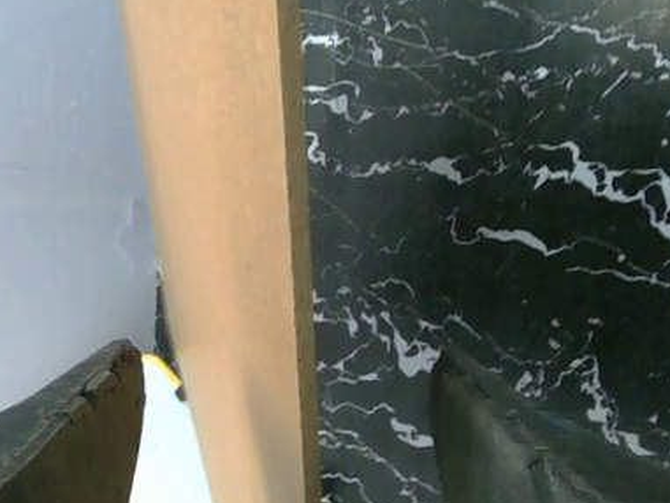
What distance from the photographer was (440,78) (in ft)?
1.59

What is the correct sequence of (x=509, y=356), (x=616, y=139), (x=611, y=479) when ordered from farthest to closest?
1. (x=509, y=356)
2. (x=616, y=139)
3. (x=611, y=479)

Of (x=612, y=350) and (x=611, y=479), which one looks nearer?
(x=611, y=479)

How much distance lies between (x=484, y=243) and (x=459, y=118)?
0.08 meters

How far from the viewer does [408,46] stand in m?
0.50

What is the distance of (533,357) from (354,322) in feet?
0.48

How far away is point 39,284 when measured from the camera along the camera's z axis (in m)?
0.69

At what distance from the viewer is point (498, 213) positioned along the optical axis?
45.5 centimetres

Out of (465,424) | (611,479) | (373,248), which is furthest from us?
(373,248)

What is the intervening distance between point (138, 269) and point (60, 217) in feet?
0.31

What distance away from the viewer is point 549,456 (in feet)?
0.30

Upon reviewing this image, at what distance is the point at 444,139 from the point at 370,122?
2.61 inches

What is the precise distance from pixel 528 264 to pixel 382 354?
133 mm

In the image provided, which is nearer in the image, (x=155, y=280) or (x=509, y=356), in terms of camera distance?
(x=509, y=356)

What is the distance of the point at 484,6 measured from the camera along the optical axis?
458 millimetres

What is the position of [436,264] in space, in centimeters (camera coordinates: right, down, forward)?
(6.4, 0.9, 49.0)

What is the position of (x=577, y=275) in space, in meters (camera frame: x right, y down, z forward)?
(0.131, 0.013, 0.419)

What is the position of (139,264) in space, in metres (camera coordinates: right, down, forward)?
(-0.196, 0.013, 0.752)

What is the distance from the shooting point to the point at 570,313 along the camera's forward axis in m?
0.42

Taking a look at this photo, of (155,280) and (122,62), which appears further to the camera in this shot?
(155,280)

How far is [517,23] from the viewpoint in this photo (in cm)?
44.0

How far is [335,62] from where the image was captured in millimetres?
554

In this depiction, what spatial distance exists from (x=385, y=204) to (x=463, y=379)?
15.65 inches
